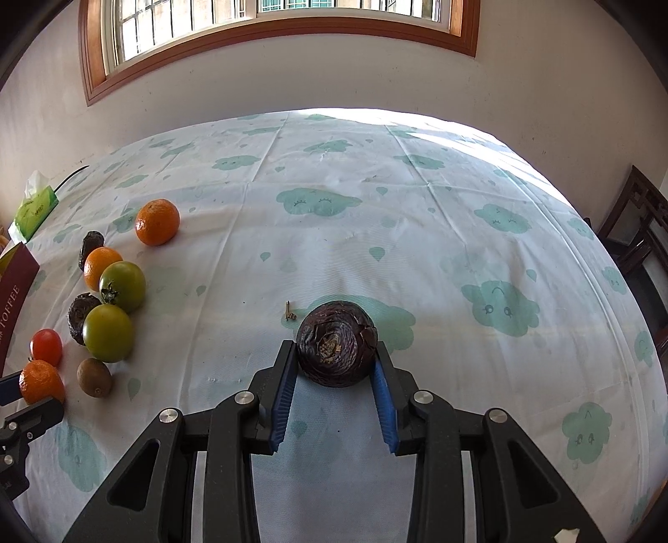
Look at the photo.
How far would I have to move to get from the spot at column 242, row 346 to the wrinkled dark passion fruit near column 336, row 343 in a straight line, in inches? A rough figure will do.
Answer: I get 2 in.
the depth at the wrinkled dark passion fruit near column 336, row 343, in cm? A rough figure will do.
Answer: Approximately 10 cm.
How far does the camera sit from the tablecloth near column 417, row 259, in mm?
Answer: It's about 170 mm away.
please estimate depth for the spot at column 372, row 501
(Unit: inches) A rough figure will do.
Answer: It's 3 in away.
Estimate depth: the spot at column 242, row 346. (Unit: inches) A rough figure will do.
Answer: The depth is 5 in.
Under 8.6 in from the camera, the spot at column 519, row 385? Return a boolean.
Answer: true
